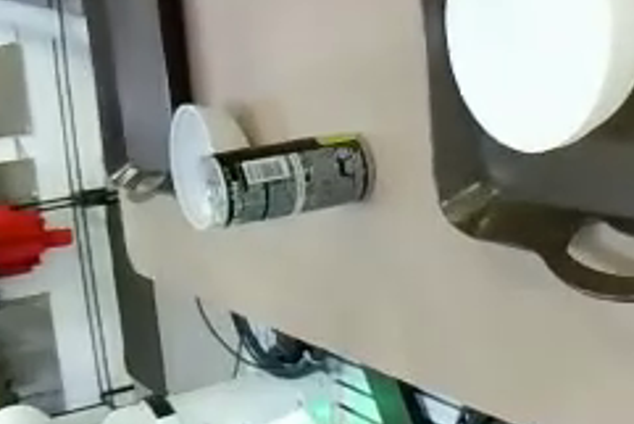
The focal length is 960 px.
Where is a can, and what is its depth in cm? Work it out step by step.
Pixel: (272, 183)
Edges: (205, 192), (369, 167)
Size in pixels = √((369 − 205)² + (192 − 167)²) = 166 px
True size ≈ 11.5 cm
Depth = focal length × true size / size in pixels = 960 × 11.5 / 166 = 66.5 cm
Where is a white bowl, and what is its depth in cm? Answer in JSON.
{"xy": [545, 6], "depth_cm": 39.1}
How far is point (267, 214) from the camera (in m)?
0.640
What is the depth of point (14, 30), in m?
4.166
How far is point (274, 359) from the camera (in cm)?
115.1
